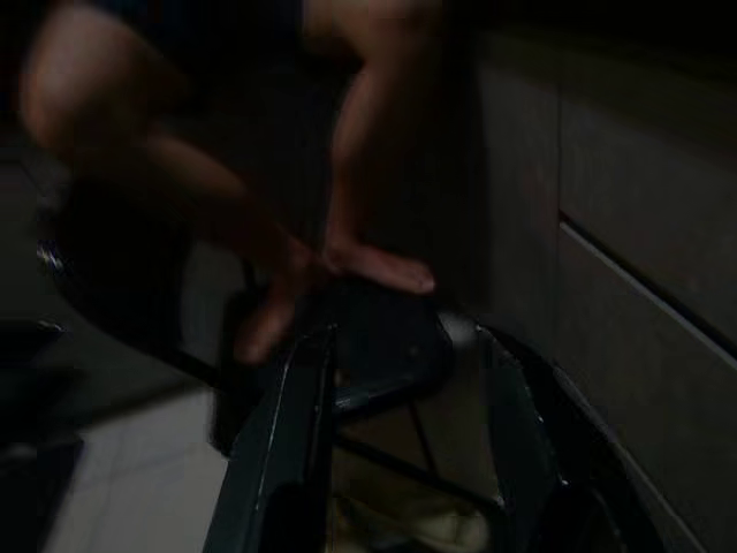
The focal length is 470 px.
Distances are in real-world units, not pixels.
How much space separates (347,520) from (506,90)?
764mm

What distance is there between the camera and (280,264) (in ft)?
2.54

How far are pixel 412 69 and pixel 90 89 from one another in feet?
1.24

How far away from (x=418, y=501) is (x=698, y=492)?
0.52 m

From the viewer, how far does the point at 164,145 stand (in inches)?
23.46

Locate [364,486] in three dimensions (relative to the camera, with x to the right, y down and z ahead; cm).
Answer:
(-0.9, 42.4, 88.0)

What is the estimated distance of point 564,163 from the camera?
451mm

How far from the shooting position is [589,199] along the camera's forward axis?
42.6cm

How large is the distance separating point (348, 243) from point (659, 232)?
0.53 meters

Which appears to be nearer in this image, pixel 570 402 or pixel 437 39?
pixel 570 402

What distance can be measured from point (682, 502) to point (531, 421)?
0.48 metres

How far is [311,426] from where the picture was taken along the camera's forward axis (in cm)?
7.6

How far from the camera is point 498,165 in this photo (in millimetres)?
620

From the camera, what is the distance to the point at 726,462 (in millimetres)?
348

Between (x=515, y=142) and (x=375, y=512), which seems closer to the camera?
(x=515, y=142)

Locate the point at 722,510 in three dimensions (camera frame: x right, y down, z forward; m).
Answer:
(0.285, 0.199, 0.372)

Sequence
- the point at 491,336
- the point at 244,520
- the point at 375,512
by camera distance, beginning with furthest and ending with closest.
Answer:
the point at 375,512, the point at 491,336, the point at 244,520

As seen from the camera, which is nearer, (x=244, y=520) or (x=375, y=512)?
(x=244, y=520)

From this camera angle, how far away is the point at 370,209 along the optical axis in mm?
764

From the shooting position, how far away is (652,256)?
0.36 meters

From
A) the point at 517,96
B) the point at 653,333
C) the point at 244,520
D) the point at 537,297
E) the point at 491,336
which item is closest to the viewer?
the point at 244,520

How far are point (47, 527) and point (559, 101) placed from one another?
123.9 centimetres

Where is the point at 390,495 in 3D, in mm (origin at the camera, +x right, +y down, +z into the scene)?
(40, 426, 850)
